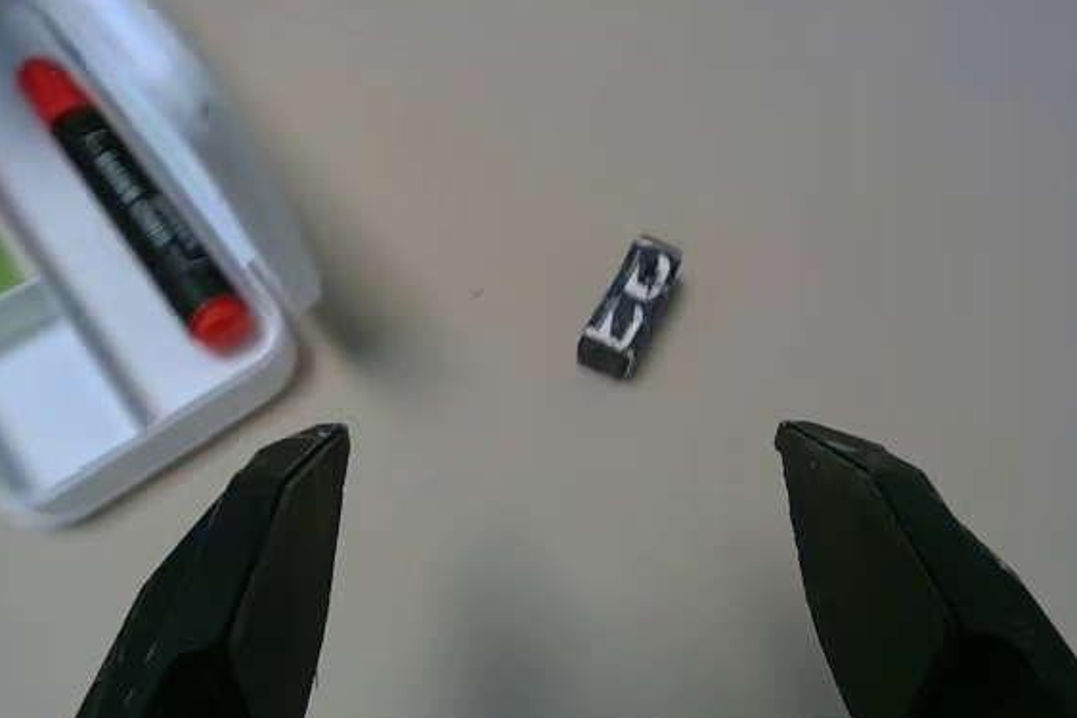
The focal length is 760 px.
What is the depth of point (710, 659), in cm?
18.7
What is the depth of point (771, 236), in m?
0.244
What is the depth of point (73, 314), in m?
0.215
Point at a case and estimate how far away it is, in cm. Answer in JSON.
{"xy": [69, 387], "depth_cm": 20.6}
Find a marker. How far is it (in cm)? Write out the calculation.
Pixel: (194, 284)
Edges: (112, 217), (156, 186)
Apparent span = √((156 - 112)² + (217 - 186)²) = 54 px
True span ≈ 1.6 cm
Depth = focal length × true span / apparent span = 760 × 1.6 / 54 = 22.5 cm
